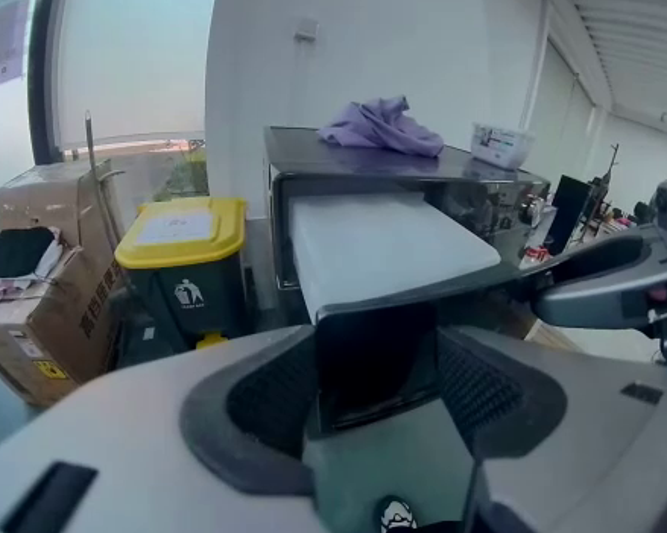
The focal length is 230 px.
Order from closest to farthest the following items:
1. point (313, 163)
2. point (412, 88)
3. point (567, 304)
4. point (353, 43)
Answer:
1. point (567, 304)
2. point (313, 163)
3. point (353, 43)
4. point (412, 88)

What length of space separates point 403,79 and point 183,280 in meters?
1.245

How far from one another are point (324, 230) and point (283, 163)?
12.5cm

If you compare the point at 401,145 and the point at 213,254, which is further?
the point at 213,254

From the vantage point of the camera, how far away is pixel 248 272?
991 millimetres

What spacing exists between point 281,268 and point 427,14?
1.396 meters

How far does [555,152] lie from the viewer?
2.173 meters

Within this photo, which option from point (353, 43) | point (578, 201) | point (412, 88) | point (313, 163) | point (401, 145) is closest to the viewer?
point (313, 163)

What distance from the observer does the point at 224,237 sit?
0.625 metres

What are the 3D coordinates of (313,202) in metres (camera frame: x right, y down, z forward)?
(-0.021, -0.063, 0.223)

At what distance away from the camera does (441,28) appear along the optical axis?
70.4 cm

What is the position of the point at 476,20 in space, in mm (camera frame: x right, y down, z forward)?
(820, -1461, 697)

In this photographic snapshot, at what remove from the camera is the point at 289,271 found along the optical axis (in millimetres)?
264

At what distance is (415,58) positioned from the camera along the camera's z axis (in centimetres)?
78.8

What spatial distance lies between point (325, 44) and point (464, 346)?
3.585 ft

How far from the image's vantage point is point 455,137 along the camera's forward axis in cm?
116.0

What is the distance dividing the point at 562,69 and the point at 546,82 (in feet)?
2.329

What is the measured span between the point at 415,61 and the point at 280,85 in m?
0.707

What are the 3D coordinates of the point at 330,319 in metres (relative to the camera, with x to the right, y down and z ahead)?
(-0.001, 0.023, 0.099)

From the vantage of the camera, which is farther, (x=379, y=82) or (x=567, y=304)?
(x=379, y=82)

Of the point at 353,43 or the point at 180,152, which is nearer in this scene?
the point at 353,43

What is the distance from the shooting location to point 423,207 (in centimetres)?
24.0

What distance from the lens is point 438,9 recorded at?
63.1 centimetres
